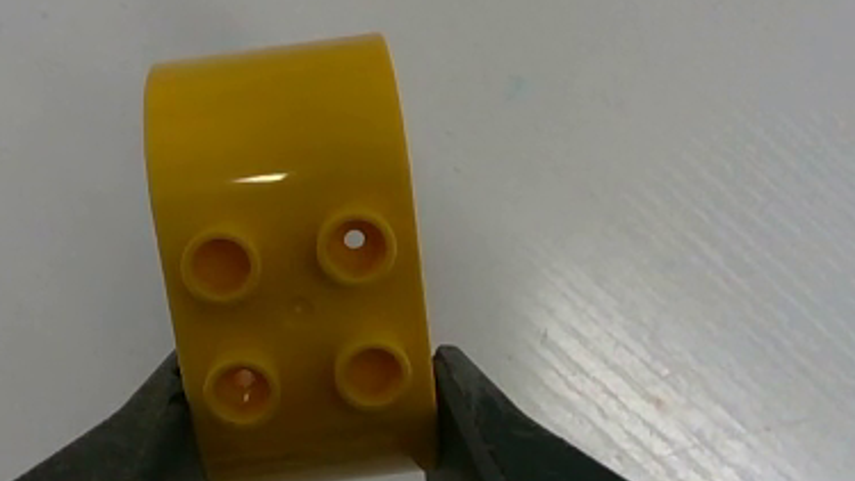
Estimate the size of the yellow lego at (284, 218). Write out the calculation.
True span ≈ 5.8 cm
Endpoints: (262, 51), (318, 478)
Apparent span = √((318 - 262)² + (478 - 51)²) = 431 px
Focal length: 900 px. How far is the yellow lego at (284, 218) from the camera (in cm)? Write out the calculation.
Distance from the camera = focal length · true span / apparent span = 900 · 5.8 / 431 = 12.1 cm
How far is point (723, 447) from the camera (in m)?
0.23
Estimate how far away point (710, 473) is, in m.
0.23
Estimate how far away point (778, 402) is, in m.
0.23
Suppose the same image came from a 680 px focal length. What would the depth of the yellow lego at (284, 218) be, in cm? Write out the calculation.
Distance from the camera = focal length · true span / apparent span = 680 · 5.8 / 431 = 9.2 cm
